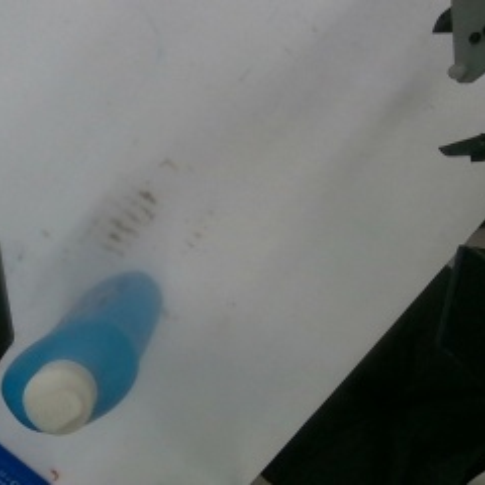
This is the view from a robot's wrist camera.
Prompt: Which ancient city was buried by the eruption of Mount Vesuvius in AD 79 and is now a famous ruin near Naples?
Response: The city was Pompeii.

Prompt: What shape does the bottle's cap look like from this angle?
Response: Roughly round

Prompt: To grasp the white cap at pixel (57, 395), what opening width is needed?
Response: Something like 3.3cm.

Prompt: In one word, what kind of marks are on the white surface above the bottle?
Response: Smudges

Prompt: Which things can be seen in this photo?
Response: A blue bottle with a white cap, a white surface, dark gripper parts, a dark area and a blue corner of something are in view.

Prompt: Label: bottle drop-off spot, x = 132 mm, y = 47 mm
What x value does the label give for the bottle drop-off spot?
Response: The label gives an x value of 132 mm.

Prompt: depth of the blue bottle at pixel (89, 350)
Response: I'd estimate 21.9cm.

